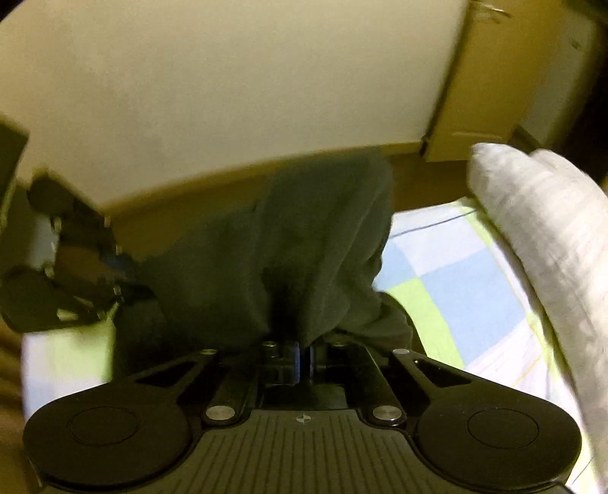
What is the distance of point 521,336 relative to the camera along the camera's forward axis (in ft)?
0.759

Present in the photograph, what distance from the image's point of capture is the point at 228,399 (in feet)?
0.200

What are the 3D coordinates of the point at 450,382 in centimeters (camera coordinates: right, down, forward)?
(4.1, 3.4, 6.9)

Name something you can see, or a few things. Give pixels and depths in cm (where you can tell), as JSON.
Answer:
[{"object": "pillow", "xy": [551, 247]}, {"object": "checked sheet", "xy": [456, 281], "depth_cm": 26.6}]

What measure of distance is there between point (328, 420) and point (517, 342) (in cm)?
28.0

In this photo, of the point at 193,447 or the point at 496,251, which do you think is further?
the point at 496,251

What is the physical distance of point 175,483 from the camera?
0.034 m

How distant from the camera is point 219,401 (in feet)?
0.198

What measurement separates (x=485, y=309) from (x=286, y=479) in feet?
0.926

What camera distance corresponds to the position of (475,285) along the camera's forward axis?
0.262 meters

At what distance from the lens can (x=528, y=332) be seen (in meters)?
0.232

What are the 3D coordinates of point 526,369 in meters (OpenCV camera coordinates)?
(0.229, 0.110, 0.215)

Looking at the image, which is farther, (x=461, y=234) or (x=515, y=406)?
(x=461, y=234)

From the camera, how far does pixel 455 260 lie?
277 millimetres

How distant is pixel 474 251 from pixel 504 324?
0.090 meters

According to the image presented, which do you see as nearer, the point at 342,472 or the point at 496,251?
the point at 342,472

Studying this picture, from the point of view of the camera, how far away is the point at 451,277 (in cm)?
26.8

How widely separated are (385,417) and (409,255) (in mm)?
248
